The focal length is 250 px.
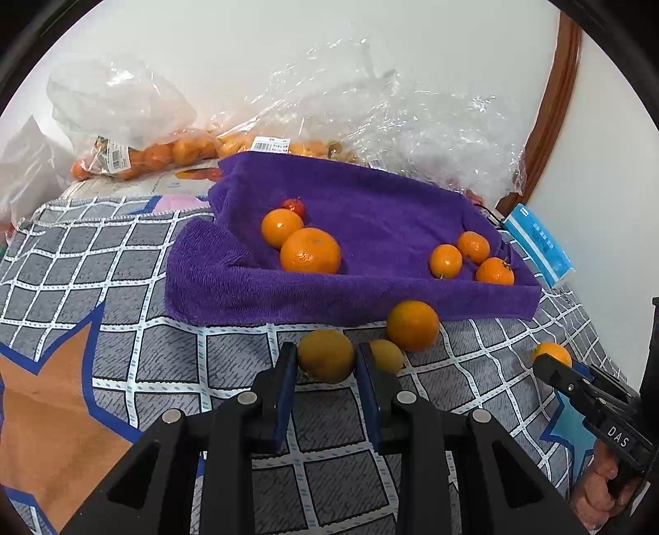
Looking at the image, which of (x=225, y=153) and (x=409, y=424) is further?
(x=225, y=153)

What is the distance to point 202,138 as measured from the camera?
0.30 m

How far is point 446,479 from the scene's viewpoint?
42mm

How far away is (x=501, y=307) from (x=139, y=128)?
0.40m

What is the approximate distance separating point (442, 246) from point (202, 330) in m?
0.21

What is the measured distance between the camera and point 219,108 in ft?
0.99

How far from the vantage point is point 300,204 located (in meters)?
0.21

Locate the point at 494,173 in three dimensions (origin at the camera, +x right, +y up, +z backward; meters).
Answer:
(0.355, 0.237, -0.407)

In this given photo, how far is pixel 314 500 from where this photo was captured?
0.08 metres

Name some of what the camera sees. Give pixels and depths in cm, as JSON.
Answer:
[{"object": "dull orange", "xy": [325, 354], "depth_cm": 10.9}]

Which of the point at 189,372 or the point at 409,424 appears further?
the point at 189,372

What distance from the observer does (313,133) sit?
321 millimetres

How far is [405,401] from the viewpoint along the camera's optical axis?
7.4cm

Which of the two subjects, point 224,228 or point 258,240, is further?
point 258,240

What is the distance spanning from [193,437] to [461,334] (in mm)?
194

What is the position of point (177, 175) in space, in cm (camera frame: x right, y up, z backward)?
(-18.3, 13.7, -25.2)

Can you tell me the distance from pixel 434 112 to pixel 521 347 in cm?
32.5

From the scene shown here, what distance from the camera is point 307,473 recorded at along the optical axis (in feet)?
0.30
